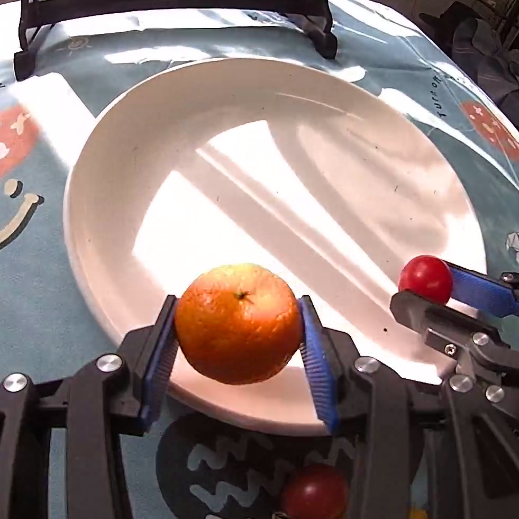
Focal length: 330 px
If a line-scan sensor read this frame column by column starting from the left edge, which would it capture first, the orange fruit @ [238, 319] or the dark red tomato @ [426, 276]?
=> the orange fruit
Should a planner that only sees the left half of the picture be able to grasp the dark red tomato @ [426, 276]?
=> no
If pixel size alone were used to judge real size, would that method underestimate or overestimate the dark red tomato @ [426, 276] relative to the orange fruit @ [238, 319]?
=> underestimate
